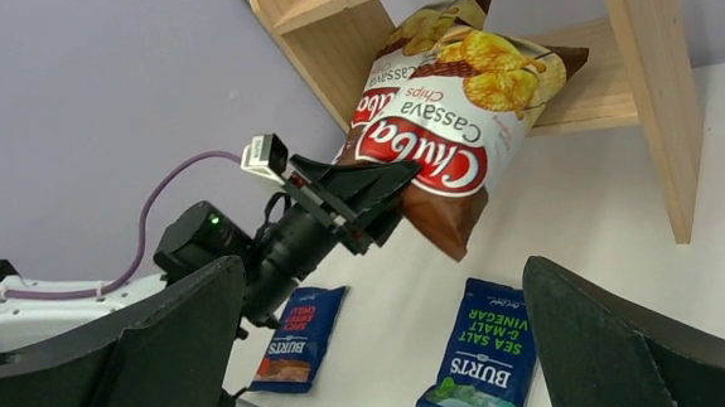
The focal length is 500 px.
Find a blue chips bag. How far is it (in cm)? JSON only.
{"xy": [478, 392], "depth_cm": 58.0}
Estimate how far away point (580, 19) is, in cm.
81.7
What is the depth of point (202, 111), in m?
1.009
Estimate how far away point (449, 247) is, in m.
0.436
